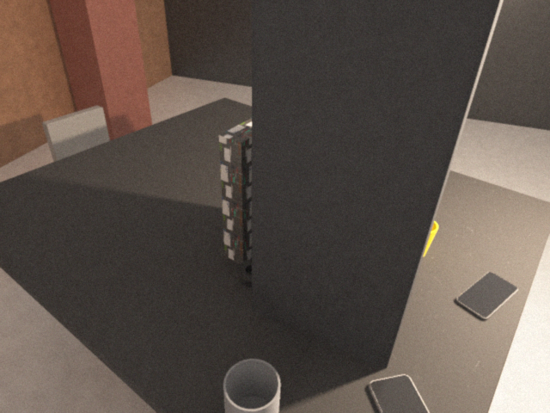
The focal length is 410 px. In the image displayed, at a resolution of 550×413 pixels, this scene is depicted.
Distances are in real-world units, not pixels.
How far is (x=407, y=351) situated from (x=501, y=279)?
0.32 m

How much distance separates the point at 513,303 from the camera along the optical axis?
884mm

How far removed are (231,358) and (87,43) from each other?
234.9 cm

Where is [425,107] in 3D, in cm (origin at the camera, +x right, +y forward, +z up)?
(17.7, 48.4, 11.5)

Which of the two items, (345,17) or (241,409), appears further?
(241,409)

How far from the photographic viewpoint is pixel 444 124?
0.48 metres

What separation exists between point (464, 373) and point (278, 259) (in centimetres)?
39.2

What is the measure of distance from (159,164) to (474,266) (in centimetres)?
95.8

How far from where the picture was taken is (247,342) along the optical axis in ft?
2.56

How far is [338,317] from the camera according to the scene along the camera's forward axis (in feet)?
2.40

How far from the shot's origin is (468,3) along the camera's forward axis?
0.41 metres

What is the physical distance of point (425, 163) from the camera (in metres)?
0.52

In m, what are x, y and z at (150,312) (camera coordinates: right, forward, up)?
(-0.250, 0.831, -0.214)

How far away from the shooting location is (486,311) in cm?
85.0

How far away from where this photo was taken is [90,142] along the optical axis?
7.076 ft

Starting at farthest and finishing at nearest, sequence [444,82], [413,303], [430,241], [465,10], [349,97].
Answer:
[430,241] > [413,303] > [349,97] > [444,82] > [465,10]

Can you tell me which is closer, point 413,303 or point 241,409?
point 241,409
